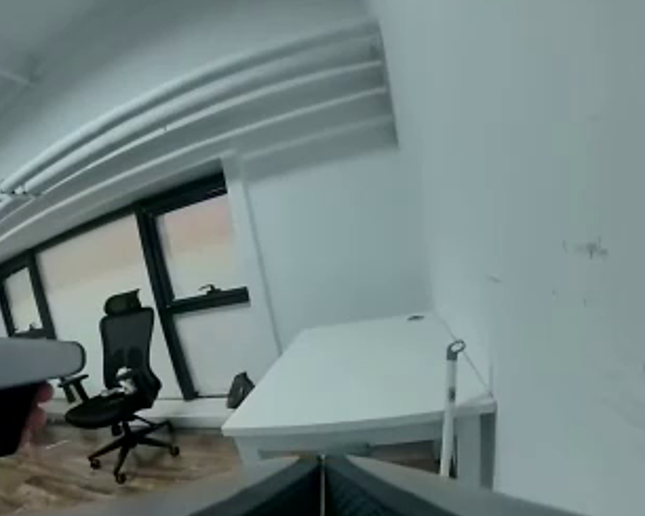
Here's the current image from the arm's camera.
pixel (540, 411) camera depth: 13.8 in
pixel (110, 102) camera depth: 78.0 in
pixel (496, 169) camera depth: 16.8 in
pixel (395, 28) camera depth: 37.0 in
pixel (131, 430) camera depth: 71.3 in
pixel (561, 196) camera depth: 10.6 in
